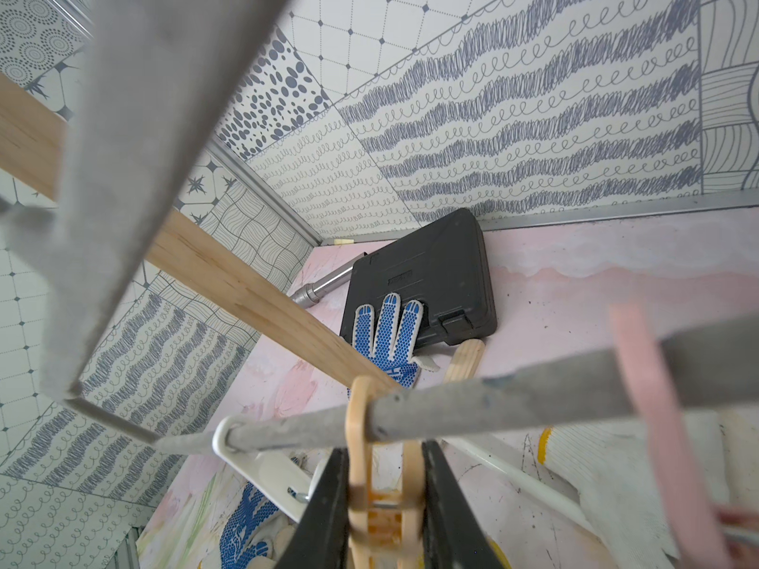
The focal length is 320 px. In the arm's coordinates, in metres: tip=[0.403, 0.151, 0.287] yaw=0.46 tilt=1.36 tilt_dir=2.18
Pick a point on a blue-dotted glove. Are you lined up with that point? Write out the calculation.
Blue-dotted glove: pixel (390, 350)
Going straight down, the gripper lands at: (383, 459)
Gap right in the image ≈ -0.132 m (measured parallel to the ground, though from here the point appears right of the landing spot)
Gap up in the image ≈ 0.226 m
Image right, in the arm's axes = (cos(yaw), sin(yaw)) = (cos(0.46), sin(0.46)) = (0.896, 0.444)
Image up, in the arm's axes = (-sin(yaw), cos(yaw)) = (-0.444, 0.896)
Move = gap right · image right + gap up · image up = -0.132 · (0.896, 0.444) + 0.226 · (-0.444, 0.896) = (-0.219, 0.144) m
Goal = tip + move = (0.403, 0.151) + (-0.219, 0.144) = (0.184, 0.295) m
Length of the move = √((-0.219)² + 0.144²) = 0.262 m
Lined up (within 0.02 m)? 0.262 ≥ 0.02, so no
